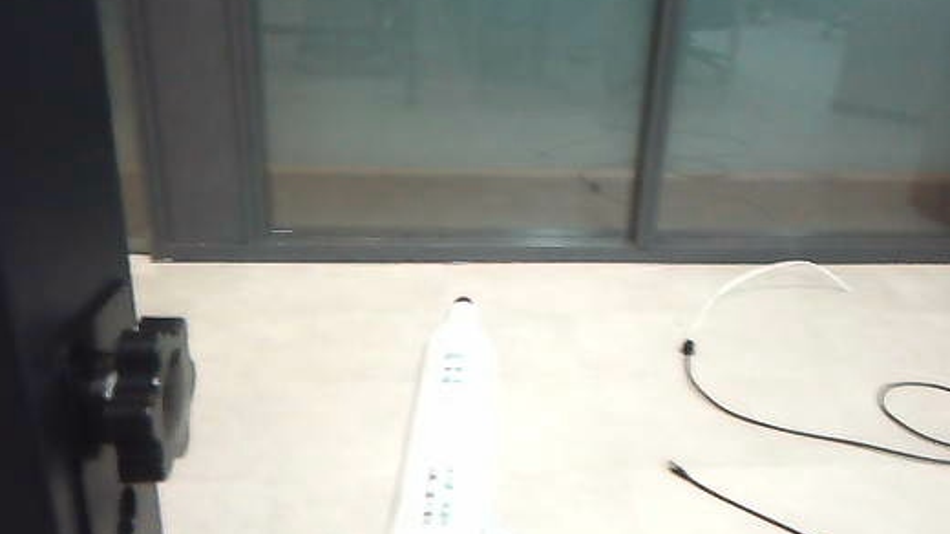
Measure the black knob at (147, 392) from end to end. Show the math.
Actual span ≈ 2.2 cm
Edge pixels: (138, 481), (155, 319)
Span in pixels = √((155 − 138)² + (481 − 319)²) = 163 px
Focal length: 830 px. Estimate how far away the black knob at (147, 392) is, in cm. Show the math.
Distance from the camera = focal length × actual span / span in pixels = 830 × 2.2 / 163 = 11.2 cm
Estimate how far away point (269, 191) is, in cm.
208.2
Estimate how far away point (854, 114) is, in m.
2.24
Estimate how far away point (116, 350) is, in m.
0.11
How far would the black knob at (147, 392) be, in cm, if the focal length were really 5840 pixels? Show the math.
Distance from the camera = focal length × actual span / span in pixels = 5840 × 2.2 / 163 = 78.8 cm
